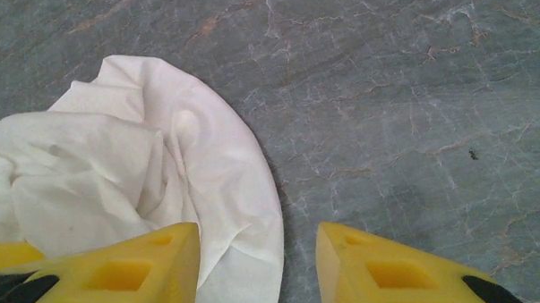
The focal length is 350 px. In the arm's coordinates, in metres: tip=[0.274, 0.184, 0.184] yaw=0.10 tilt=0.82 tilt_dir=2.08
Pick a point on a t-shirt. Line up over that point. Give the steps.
T-shirt: at (128, 154)
Where the gripper would land: (353, 219)
Error right in the image ~ -0.154 m
Error up in the image ~ 0.047 m
Image right, in the arm's axes = (cos(yaw), sin(yaw)) = (cos(0.10), sin(0.10)) = (0.995, 0.100)
Image up, in the arm's axes = (-sin(yaw), cos(yaw)) = (-0.100, 0.995)
Move = error right * image right + error up * image up = -0.154 * (0.995, 0.100) + 0.047 * (-0.100, 0.995) = (-0.158, 0.031) m
New position = tip + move = (0.274, 0.184) + (-0.158, 0.031) = (0.116, 0.215) m
Distance to move = sqrt((-0.158)**2 + 0.031**2) = 0.161 m
Already lined up (within 0.02 m)? 0.161 >= 0.02, so no
